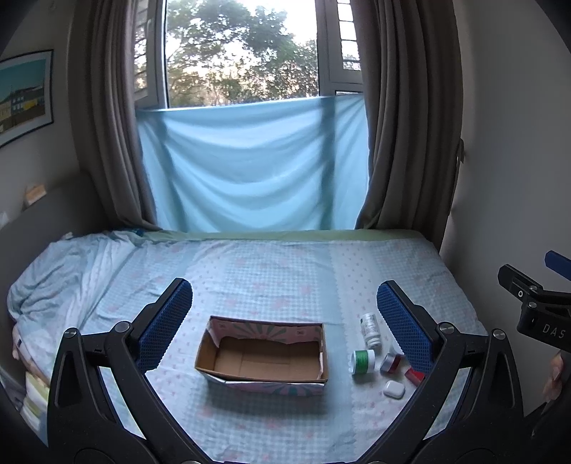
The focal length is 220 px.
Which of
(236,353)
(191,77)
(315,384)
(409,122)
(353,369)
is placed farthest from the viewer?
(191,77)

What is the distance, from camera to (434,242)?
36.73 inches

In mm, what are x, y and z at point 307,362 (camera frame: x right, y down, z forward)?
(56, 374, 478)

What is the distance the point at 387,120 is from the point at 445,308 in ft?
2.326

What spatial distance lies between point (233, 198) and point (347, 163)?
2.037 feet

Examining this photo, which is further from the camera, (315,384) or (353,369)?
(353,369)

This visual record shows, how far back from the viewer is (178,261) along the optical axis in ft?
2.768

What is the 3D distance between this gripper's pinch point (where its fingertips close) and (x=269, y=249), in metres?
0.767

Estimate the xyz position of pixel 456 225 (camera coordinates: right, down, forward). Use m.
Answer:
(0.808, 0.031, 0.810)

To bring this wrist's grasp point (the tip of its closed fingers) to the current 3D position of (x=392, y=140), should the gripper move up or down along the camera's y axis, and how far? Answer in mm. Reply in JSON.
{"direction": "up", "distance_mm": 341}

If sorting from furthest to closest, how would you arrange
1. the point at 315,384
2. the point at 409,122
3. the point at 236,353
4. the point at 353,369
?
the point at 409,122 > the point at 236,353 > the point at 353,369 > the point at 315,384

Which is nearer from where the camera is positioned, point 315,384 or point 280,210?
point 315,384

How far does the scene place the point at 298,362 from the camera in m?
0.482

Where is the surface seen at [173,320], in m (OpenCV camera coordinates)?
(-0.053, 0.048, 0.085)

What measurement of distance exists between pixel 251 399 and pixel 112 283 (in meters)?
0.752

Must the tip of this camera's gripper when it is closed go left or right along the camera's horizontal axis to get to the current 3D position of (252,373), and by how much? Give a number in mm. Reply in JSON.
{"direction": "left", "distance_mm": 86}

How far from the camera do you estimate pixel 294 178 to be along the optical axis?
42.91 inches

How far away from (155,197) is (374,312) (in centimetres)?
130.4

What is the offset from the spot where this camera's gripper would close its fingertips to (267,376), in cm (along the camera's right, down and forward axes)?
(-4.7, 36.4, 31.8)

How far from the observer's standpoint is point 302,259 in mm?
830

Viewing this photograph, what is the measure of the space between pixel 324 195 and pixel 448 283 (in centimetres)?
73.7

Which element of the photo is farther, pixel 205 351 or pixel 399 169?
pixel 399 169

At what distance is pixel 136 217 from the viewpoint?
0.997 meters

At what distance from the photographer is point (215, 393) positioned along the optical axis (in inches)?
15.51

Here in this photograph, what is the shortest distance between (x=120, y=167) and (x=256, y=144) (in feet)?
2.331

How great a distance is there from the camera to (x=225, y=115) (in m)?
0.946

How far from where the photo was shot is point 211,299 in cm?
67.7
